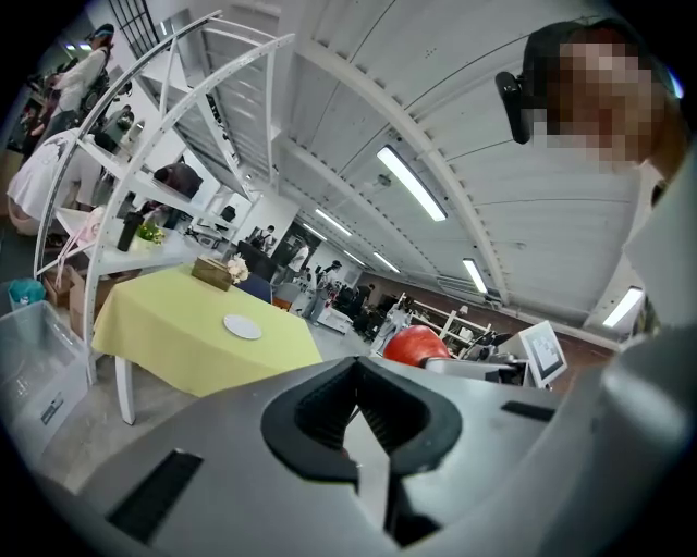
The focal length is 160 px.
what's the real distance the plate @ [242, 325] to the tissue box @ [212, 272]
A) 0.21 m
B) 1.14 m
C) 0.64 m
D) 0.36 m

D

Tell me the distance from the viewpoint to the tissue box @ [212, 272].
A) 0.68 m
B) 0.41 m
C) 1.89 m
D) 1.13 m

A

Check if the plate @ [242, 325] is closer to camera than point [352, 203].
A) Yes
B) No

A

